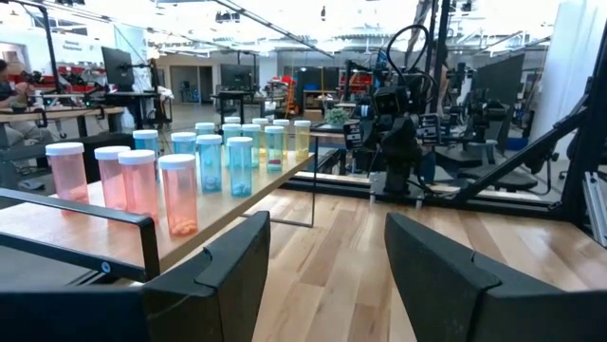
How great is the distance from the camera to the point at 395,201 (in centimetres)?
72.2

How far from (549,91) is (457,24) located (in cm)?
146.6

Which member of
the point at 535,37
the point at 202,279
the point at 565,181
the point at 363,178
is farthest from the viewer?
the point at 535,37

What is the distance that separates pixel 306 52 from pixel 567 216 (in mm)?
4563

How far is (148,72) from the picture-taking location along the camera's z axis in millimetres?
4339

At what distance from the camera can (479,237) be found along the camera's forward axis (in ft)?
1.857

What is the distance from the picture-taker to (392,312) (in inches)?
14.46

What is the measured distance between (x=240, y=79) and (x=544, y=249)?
4.765 m

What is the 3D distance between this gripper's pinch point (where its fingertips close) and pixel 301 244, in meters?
0.428

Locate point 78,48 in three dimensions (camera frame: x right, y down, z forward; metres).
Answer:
(-2.967, -1.623, 3.967)

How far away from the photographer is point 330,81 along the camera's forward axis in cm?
441.6

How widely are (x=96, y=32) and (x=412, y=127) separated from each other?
523.6 cm

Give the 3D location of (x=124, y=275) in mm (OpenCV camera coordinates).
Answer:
(-125, 71, 210)

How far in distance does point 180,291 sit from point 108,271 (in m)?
0.201

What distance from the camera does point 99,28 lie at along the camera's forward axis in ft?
14.166

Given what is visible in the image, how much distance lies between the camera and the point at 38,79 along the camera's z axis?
3.189 m

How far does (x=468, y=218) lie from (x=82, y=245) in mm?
670

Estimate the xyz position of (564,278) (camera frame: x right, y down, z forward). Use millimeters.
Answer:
(378, 154, 444)

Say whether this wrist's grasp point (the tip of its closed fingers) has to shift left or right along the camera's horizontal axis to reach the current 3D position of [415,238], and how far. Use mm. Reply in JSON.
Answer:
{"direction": "right", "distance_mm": 20}

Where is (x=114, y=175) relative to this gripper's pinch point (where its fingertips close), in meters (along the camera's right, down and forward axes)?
(-0.167, -0.018, 0.141)

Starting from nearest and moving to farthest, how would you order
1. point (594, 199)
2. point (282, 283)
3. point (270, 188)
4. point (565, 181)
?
point (270, 188)
point (282, 283)
point (594, 199)
point (565, 181)

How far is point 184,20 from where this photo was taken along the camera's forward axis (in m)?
4.622

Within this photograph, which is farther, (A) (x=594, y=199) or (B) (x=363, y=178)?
(B) (x=363, y=178)

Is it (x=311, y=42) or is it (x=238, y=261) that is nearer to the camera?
(x=238, y=261)

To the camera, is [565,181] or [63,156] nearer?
[63,156]

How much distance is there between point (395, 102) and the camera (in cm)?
63.2

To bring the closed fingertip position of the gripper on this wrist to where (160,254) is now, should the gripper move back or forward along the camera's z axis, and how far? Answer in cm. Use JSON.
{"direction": "forward", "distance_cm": 10.3}
